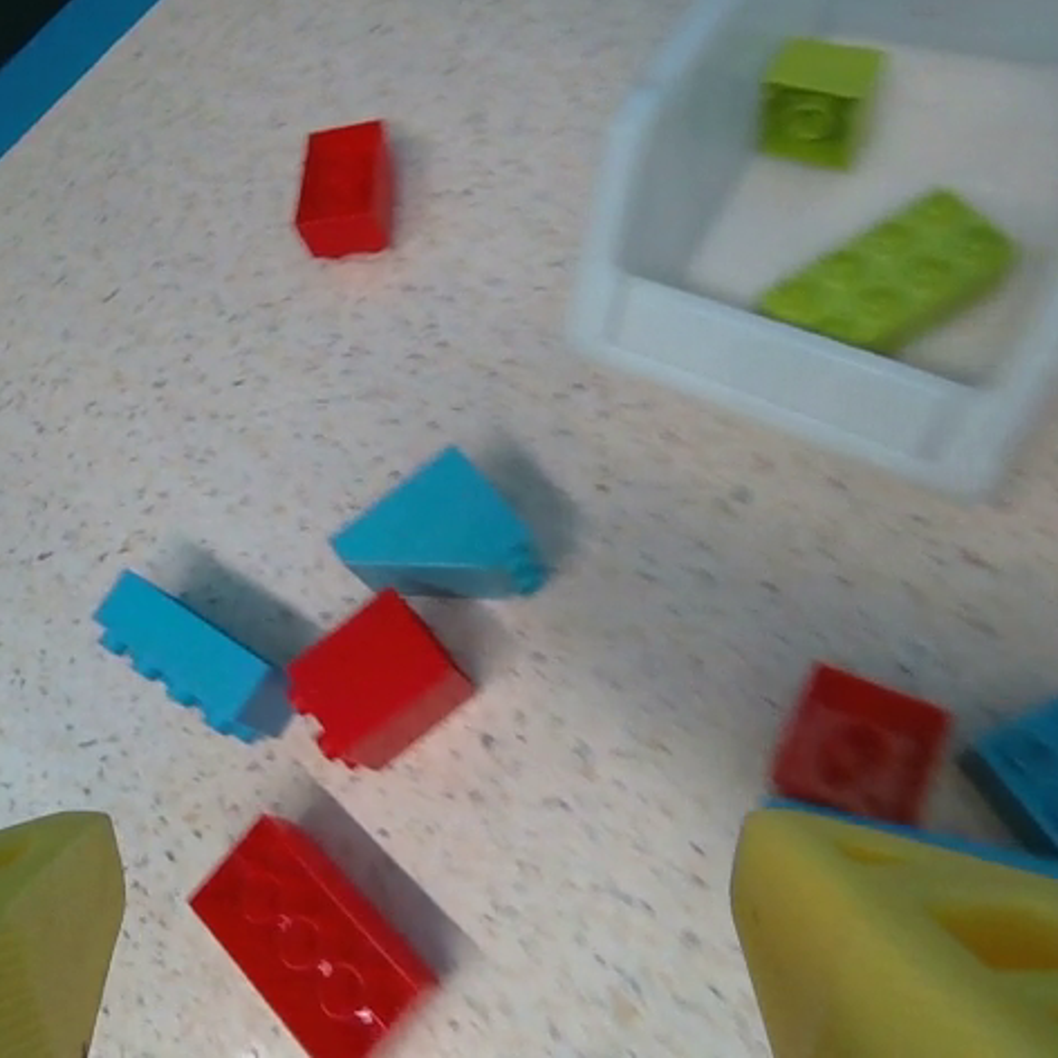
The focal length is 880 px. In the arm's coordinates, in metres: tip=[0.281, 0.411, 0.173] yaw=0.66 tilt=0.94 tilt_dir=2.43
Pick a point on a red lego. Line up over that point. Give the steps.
Red lego: at (341, 978)
Going straight down, the gripper lands at: (588, 913)
Gap right in the image ~ -0.061 m
Gap up in the image ~ -0.015 m
Image right, in the arm's axes = (cos(yaw), sin(yaw)) = (cos(0.66), sin(0.66)) = (0.790, 0.613)
Image up, in the arm's axes = (-sin(yaw), cos(yaw)) = (-0.613, 0.790)
Move = gap right * image right + gap up * image up = -0.061 * (0.790, 0.613) + (-0.015) * (-0.613, 0.790) = (-0.039, -0.049) m
Target = tip + move = (0.281, 0.411) + (-0.039, -0.049) = (0.242, 0.362) m
Distance to move = sqrt((-0.039)**2 + (-0.049)**2) = 0.063 m
Lined up before moving (within 0.02 m)? 0.063 >= 0.02, so no
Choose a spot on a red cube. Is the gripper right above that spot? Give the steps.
Red cube: at (346, 193)
Going straight down, the gripper lands at: (588, 913)
Gap right in the image ~ -0.063 m
Gap up in the image ~ 0.248 m
Image right, in the arm's axes = (cos(yaw), sin(yaw)) = (cos(0.66), sin(0.66)) = (0.790, 0.613)
Image up, in the arm's axes = (-sin(yaw), cos(yaw)) = (-0.613, 0.790)
Move = gap right * image right + gap up * image up = -0.063 * (0.790, 0.613) + 0.248 * (-0.613, 0.790) = (-0.202, 0.157) m
Target = tip + move = (0.281, 0.411) + (-0.202, 0.157) = (0.079, 0.568) m
Distance to move = sqrt((-0.202)**2 + 0.157**2) = 0.256 m
Lined up (within 0.02 m)? 0.256 >= 0.02, so no
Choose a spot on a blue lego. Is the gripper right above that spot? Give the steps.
Blue lego: at (440, 536)
Going straight down, the gripper lands at: (588, 913)
Gap right in the image ~ -0.029 m
Gap up in the image ~ 0.098 m
Image right, in the arm's axes = (cos(yaw), sin(yaw)) = (cos(0.66), sin(0.66)) = (0.790, 0.613)
Image up, in the arm's axes = (-sin(yaw), cos(yaw)) = (-0.613, 0.790)
Move = gap right * image right + gap up * image up = -0.029 * (0.790, 0.613) + 0.098 * (-0.613, 0.790) = (-0.083, 0.060) m
Target = tip + move = (0.281, 0.411) + (-0.083, 0.060) = (0.198, 0.471) m
Distance to move = sqrt((-0.083)**2 + 0.060**2) = 0.102 m
Lined up (within 0.02 m)? 0.102 >= 0.02, so no
